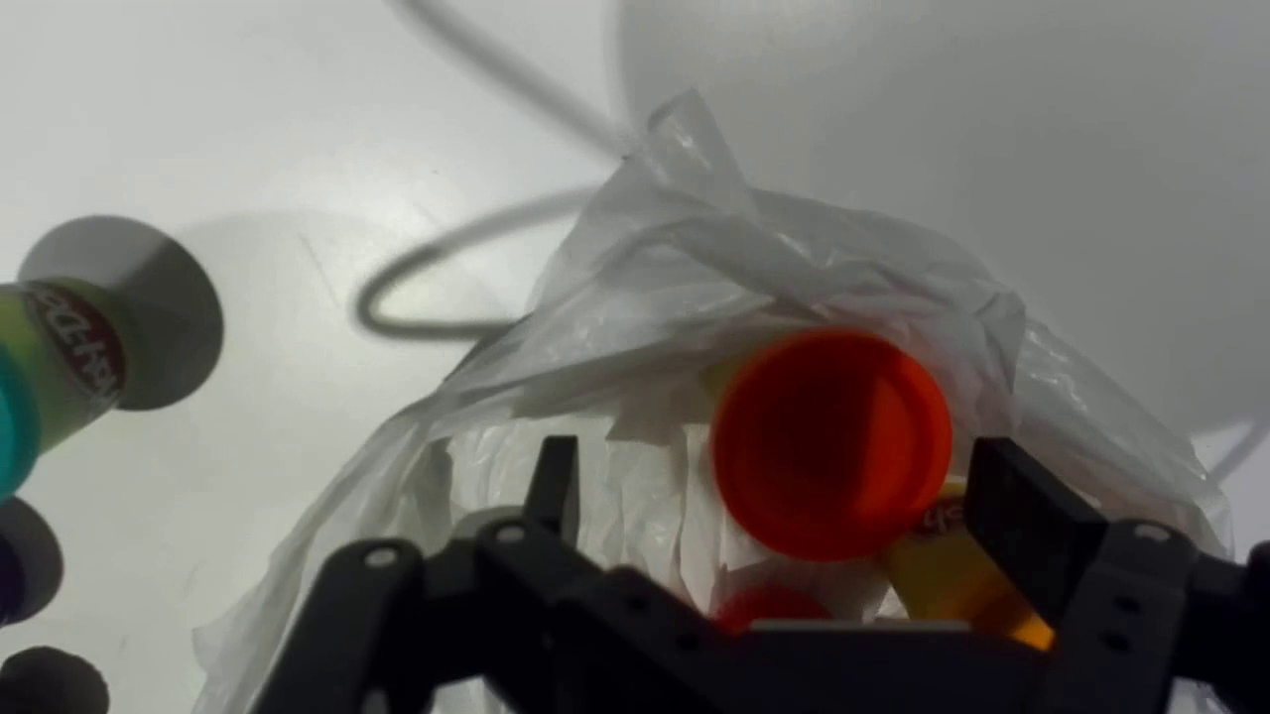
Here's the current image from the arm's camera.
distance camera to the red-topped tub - 160 millimetres
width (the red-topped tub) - 52 millimetres
